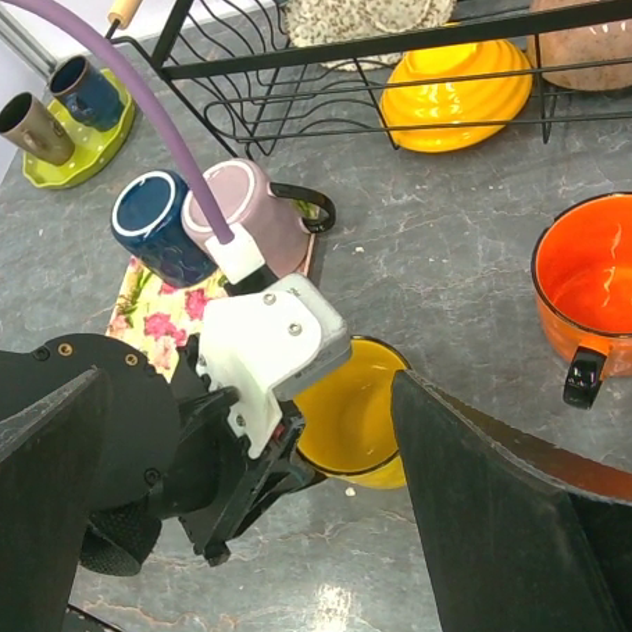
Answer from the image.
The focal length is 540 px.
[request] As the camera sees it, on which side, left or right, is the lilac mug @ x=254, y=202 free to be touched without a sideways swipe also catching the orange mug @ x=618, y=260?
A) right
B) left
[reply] B)
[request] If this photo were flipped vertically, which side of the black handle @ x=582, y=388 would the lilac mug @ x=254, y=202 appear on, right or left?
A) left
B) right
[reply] A)
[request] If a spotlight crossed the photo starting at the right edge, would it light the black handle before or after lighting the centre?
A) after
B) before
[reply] B)
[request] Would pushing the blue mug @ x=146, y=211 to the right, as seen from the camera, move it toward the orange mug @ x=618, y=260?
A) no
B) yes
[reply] B)
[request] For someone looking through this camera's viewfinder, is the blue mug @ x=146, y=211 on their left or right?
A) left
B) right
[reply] A)
